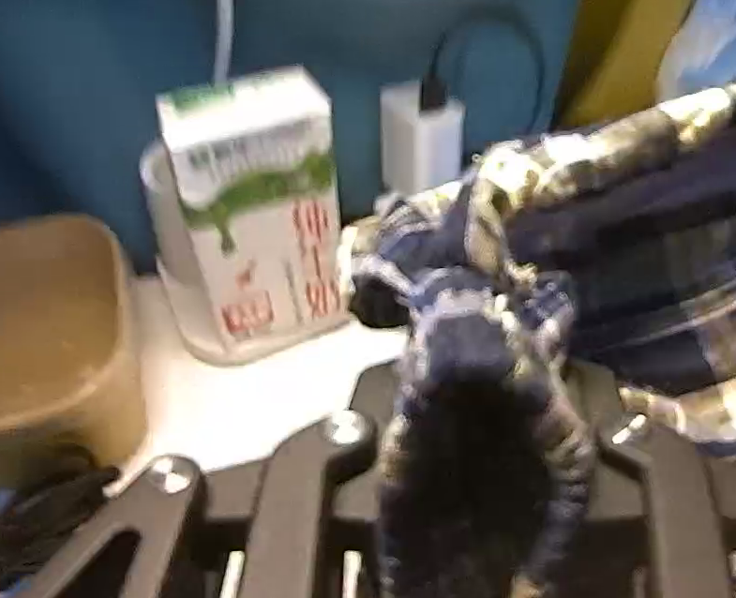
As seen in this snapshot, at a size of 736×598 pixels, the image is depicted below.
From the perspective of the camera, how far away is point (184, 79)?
236 millimetres

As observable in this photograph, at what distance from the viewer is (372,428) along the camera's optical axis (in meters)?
0.086

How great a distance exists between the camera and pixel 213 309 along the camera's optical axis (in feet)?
0.793

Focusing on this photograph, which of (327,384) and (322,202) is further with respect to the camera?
(327,384)

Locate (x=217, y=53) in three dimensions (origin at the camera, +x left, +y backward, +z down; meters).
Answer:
(0.069, -0.229, -0.102)

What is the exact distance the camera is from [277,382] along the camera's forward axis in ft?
0.851

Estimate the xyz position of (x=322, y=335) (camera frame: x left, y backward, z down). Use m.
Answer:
(0.022, -0.277, 0.018)

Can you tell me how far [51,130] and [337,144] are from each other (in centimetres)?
14.5

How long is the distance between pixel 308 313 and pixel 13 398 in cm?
15.9

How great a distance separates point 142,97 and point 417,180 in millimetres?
140

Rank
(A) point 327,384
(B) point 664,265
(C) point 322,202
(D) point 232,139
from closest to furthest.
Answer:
(B) point 664,265
(D) point 232,139
(C) point 322,202
(A) point 327,384

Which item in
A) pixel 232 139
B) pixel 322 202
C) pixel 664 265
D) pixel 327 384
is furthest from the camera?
pixel 327 384

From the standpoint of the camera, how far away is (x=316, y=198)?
0.224 metres

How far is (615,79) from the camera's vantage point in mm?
309

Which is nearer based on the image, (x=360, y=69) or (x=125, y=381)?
(x=125, y=381)

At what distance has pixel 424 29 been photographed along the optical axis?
0.776 ft

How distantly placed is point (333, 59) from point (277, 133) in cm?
6.7

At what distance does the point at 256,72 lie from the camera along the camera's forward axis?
0.792 feet

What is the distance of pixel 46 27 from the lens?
195 millimetres

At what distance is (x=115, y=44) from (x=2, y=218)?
126 millimetres

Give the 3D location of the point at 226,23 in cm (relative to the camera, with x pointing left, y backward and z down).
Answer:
(6.3, -21.6, -11.0)

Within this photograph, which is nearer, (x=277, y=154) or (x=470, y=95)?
(x=277, y=154)

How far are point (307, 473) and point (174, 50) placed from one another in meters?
0.207
